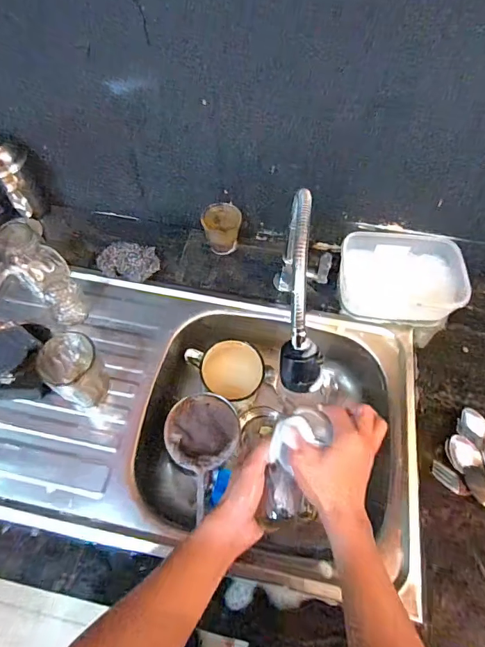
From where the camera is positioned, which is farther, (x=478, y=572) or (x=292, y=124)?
(x=292, y=124)

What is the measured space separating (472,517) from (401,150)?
0.544m

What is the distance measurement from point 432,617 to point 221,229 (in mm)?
624

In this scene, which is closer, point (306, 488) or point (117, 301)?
point (306, 488)

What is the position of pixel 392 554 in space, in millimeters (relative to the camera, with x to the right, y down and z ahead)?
(192, 290, 583)

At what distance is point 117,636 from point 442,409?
1.681 ft

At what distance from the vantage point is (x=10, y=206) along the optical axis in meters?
0.816

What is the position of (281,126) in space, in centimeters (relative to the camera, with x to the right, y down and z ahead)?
(6.6, -33.9, 69.0)

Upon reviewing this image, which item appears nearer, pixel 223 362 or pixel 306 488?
pixel 306 488

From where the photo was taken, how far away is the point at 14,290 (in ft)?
2.498

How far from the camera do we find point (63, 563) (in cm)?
57.8

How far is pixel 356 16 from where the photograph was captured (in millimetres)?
579

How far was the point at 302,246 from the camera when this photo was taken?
44.8 cm

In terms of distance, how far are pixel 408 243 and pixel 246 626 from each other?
66.6 cm

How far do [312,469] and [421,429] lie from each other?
0.858ft

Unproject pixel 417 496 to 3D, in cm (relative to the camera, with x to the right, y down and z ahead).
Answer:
(24.0, 23.1, 61.4)

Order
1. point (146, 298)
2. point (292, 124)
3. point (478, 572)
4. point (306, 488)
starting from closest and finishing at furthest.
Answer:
point (306, 488) < point (478, 572) < point (292, 124) < point (146, 298)

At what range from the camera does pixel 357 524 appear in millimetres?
464

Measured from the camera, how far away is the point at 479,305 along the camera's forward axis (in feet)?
2.568

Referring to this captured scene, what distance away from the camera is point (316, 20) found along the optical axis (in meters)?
0.593

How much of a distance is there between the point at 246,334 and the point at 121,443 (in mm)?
272

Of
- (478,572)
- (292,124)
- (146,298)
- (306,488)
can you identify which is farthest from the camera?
(146,298)

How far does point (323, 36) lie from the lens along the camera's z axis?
604mm
